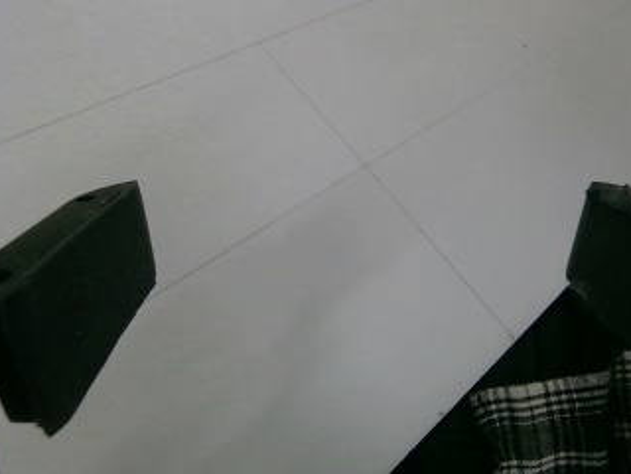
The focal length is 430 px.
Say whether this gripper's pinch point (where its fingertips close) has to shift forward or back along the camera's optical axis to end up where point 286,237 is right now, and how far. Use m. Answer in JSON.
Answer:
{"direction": "forward", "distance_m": 0.084}

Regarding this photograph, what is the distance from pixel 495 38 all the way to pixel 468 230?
0.147 m

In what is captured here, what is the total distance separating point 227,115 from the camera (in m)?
0.212

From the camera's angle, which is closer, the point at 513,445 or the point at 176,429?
the point at 176,429

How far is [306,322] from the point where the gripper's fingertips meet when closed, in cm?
8.1

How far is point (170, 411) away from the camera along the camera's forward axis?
15.5 cm

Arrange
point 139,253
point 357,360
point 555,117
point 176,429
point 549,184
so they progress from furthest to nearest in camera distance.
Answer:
point 555,117 > point 549,184 > point 357,360 > point 176,429 > point 139,253

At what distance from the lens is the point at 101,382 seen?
15.6cm

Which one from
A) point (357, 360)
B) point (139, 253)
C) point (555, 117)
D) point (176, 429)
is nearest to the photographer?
point (139, 253)

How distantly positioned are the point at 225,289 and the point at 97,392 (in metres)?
0.057

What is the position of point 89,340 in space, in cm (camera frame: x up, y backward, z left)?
(-1.7, -7.2, 3.7)

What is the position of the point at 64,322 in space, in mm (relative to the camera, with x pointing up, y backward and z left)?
(-13, -66, 38)

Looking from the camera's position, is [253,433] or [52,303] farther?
[253,433]

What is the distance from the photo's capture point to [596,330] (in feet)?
0.713

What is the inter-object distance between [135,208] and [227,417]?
0.102 metres

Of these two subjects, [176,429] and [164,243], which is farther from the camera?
[164,243]

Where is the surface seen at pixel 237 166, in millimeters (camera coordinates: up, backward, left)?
(33, -201, 36)

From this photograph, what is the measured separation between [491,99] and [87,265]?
24.4 cm

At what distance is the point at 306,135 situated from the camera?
21.6 centimetres

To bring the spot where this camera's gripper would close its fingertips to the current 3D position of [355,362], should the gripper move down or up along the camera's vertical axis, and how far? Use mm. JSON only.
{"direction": "down", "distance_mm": 55}

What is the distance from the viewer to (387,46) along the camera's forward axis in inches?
9.93

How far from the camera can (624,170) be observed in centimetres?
24.7

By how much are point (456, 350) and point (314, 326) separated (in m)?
0.063

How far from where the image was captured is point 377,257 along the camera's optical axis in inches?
7.67

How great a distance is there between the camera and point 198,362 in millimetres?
164

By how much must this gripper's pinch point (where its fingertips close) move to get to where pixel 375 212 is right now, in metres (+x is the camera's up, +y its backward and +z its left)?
(0.007, -0.097, -0.020)

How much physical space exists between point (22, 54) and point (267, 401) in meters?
0.195
